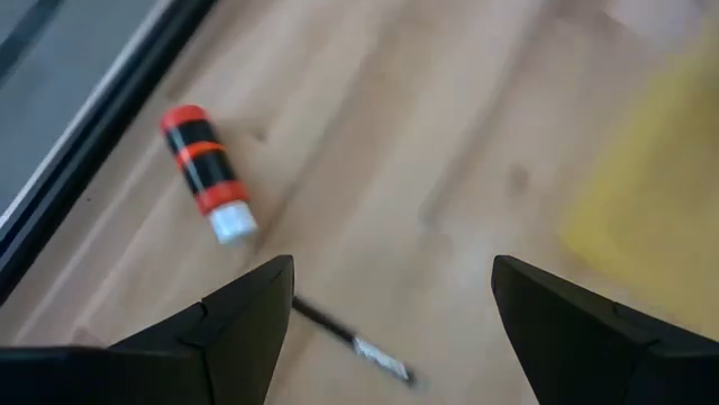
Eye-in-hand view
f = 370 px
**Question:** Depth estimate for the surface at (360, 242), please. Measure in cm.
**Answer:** Roughly 27.0 centimetres.

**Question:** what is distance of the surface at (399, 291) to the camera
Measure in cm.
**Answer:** Roughly 26.6 centimetres.

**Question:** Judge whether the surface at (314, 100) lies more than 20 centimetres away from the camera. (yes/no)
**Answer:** Yes.

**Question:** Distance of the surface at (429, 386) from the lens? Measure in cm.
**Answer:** Roughly 25.7 centimetres.

